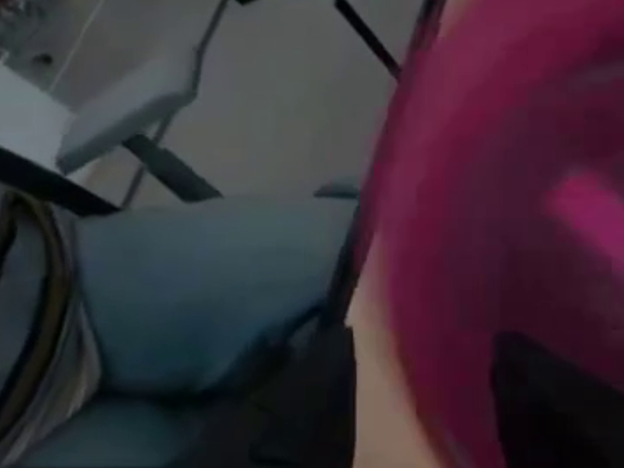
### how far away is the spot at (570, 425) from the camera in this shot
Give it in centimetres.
6.5 cm.

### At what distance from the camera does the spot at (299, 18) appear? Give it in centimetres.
176.0 cm.

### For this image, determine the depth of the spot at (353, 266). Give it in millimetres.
342 mm.

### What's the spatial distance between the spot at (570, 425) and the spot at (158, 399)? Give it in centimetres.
62.1 cm.

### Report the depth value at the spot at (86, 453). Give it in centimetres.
55.4 cm.

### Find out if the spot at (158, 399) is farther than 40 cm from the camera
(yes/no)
Yes.

